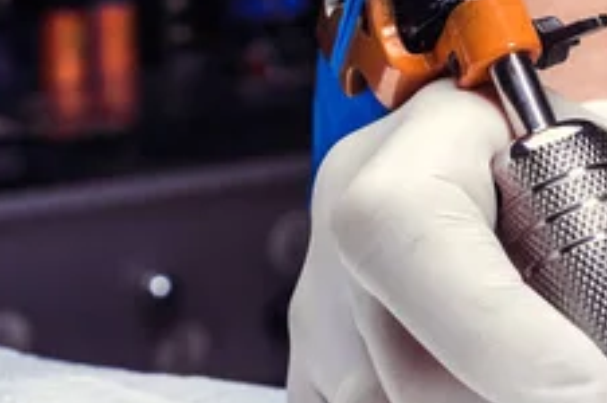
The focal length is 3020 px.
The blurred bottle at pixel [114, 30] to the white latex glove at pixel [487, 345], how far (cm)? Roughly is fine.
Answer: around 79 centimeters
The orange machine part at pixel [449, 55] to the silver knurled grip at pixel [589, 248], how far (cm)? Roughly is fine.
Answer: around 5 centimeters
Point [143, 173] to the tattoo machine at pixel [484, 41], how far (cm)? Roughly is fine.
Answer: around 68 centimeters
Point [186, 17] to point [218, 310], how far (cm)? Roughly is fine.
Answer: around 16 centimeters
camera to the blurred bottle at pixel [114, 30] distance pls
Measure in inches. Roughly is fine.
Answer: around 50 inches
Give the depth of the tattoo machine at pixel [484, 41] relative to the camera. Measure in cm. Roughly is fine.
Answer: around 54 centimeters
